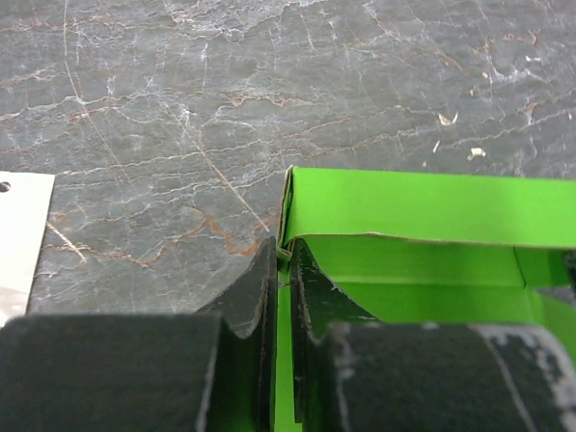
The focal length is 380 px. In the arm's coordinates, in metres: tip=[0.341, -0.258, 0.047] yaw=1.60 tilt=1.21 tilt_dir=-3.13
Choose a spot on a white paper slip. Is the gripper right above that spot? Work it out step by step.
White paper slip: at (13, 201)
Going straight down, the gripper lands at: (284, 250)
Offset right in the picture ≈ -0.133 m
Offset up in the picture ≈ 0.031 m
Picture right, in the arm's axes = (cos(yaw), sin(yaw)) = (cos(1.60), sin(1.60)) = (-0.029, 1.000)
Picture up, in the arm's axes = (-sin(yaw), cos(yaw)) = (-1.000, -0.029)
Move = offset right * picture right + offset up * picture up = -0.133 * (-0.029, 1.000) + 0.031 * (-1.000, -0.029) = (-0.027, -0.134) m
New position = tip + move = (0.341, -0.258) + (-0.027, -0.134) = (0.314, -0.392) m
Distance to move = sqrt((-0.027)^2 + (-0.134)^2) = 0.137 m
Lined up (within 0.02 m)? 0.137 >= 0.02, so no
